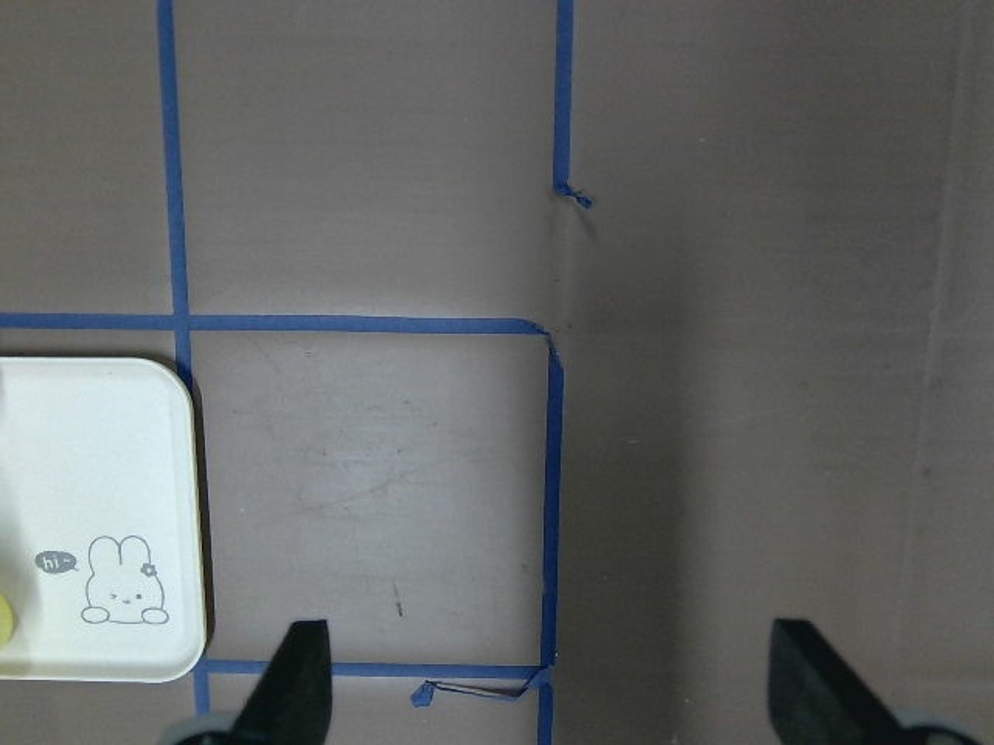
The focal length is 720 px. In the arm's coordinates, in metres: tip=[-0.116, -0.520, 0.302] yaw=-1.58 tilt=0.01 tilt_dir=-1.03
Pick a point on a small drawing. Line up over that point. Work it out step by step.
Small drawing: at (126, 593)
Going straight down, the gripper lands at: (520, 412)
Gap right in the picture ≈ -0.270 m
Gap up in the picture ≈ -0.119 m
Picture right, in the arm's axes = (cos(yaw), sin(yaw)) = (cos(-1.58), sin(-1.58)) = (-0.009, -1.000)
Picture up, in the arm's axes = (-sin(yaw), cos(yaw)) = (1.000, -0.009)
Move = gap right × picture right + gap up × picture up = -0.270 × (-0.009, -1.000) + (-0.119) × (1.000, -0.009) = (-0.117, 0.271) m
Target = tip + move = (-0.116, -0.520) + (-0.117, 0.271) = (-0.233, -0.249) m
Length of the move = √((-0.117)² + 0.271²) = 0.295 m
Lined up before moving (within 0.02 m)? 0.295 ≥ 0.02, so no
